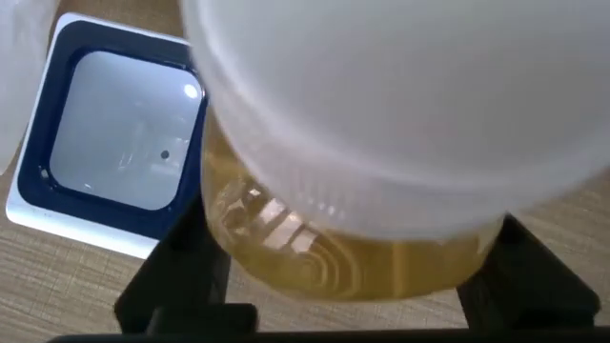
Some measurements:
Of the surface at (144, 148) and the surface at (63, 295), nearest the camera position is the surface at (144, 148).
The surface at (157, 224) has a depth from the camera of 12.8 centimetres.
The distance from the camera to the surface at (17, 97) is 18.2 centimetres.
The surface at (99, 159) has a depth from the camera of 13.0 centimetres.
